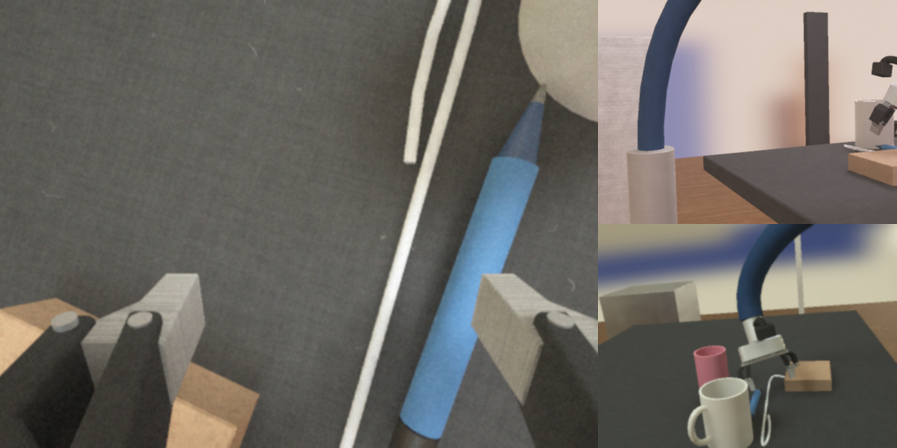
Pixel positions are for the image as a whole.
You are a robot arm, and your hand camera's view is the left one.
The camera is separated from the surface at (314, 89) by 14.7 cm.
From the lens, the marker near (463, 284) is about 12.2 cm away.
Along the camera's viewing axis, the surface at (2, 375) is 6.4 cm out.
